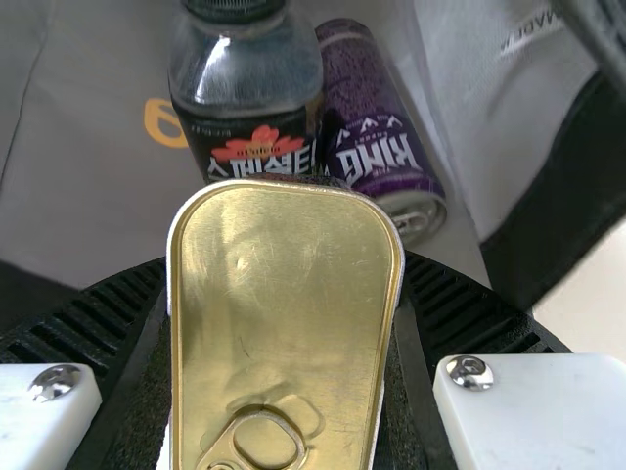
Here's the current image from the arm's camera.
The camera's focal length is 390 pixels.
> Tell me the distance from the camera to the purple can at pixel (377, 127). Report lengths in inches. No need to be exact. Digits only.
8
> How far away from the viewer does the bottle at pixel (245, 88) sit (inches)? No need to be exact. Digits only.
6
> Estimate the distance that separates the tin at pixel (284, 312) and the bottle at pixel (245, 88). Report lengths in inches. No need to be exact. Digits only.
4
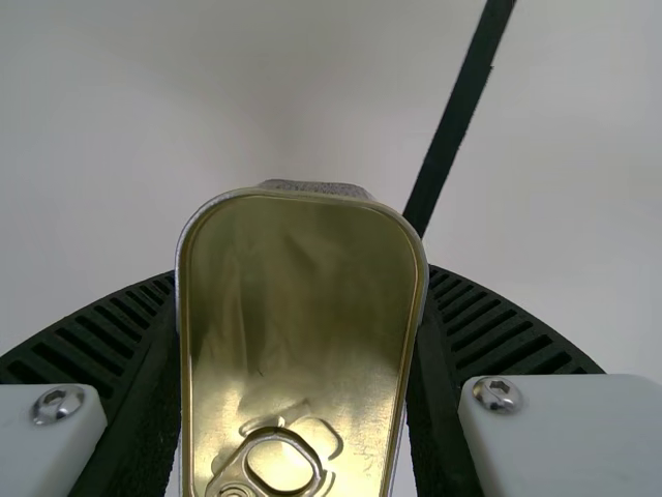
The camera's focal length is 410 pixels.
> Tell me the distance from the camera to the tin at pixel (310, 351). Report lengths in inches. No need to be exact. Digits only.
4
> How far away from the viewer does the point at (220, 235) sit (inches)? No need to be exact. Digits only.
4
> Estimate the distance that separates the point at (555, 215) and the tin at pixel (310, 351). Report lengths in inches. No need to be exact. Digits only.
10
